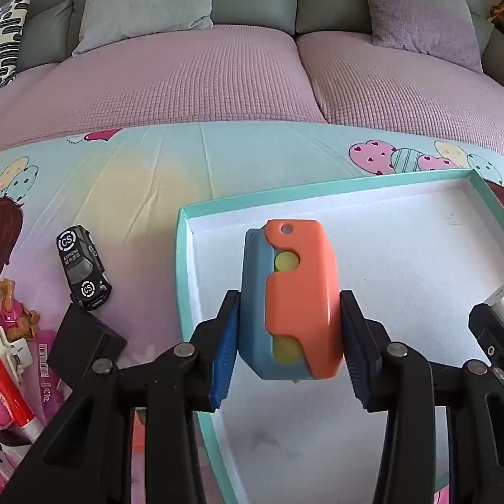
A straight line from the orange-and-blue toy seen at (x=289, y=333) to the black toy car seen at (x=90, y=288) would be 15.3 centimeters long.
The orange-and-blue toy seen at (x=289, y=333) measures 3.9 centimeters across.
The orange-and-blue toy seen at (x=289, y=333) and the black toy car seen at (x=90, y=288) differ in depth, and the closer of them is the orange-and-blue toy.
